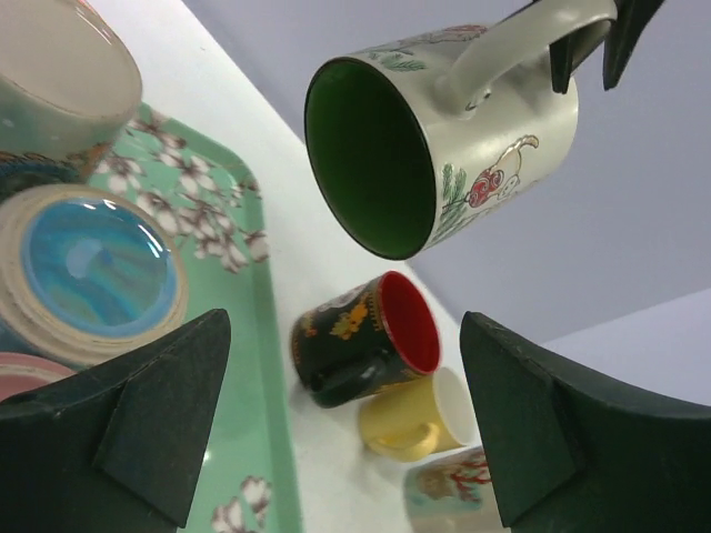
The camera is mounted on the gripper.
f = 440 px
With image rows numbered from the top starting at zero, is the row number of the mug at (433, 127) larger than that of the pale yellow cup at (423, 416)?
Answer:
No
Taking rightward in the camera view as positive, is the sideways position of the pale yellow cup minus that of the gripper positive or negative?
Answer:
Positive
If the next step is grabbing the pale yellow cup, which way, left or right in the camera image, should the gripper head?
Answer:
Right
